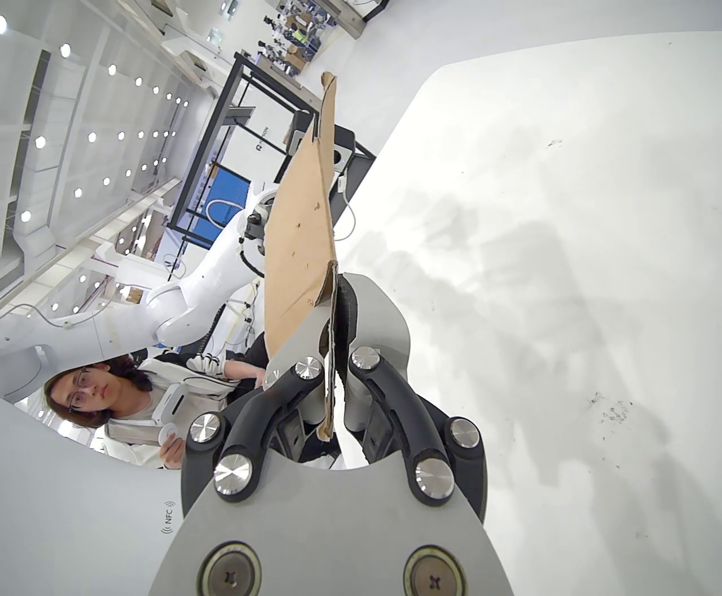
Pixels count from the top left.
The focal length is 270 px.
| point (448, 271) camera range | 13.7 in. |
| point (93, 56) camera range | 120.2 in. |
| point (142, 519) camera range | 11.4 in. |
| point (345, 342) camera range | 4.3 in. |
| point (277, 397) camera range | 3.0 in. |
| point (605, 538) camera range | 5.9 in. |
